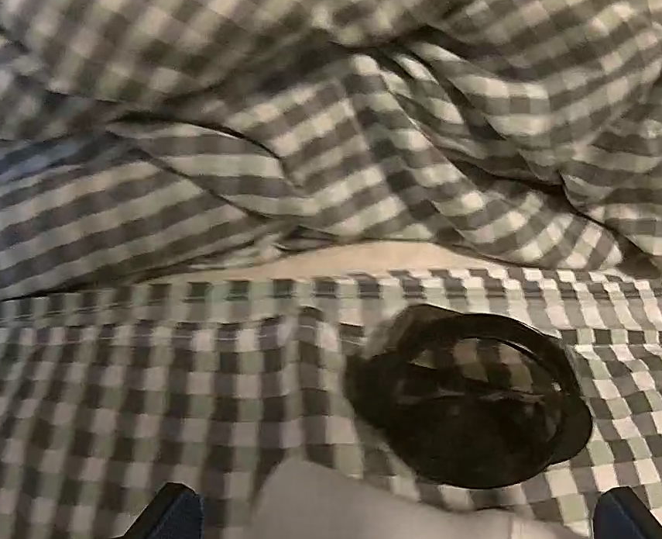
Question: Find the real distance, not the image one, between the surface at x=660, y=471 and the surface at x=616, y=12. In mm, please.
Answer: Straight line: 187 mm.

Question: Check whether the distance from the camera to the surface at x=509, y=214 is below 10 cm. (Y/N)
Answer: N

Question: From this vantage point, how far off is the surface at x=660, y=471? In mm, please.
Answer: 133 mm from the camera.

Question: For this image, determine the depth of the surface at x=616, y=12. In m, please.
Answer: The surface at x=616, y=12 sits about 0.153 m away.

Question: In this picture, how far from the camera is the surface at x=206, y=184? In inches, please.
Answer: I'd estimate 8.1 in.

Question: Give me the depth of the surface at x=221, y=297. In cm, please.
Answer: The surface at x=221, y=297 sits about 20.3 cm away.

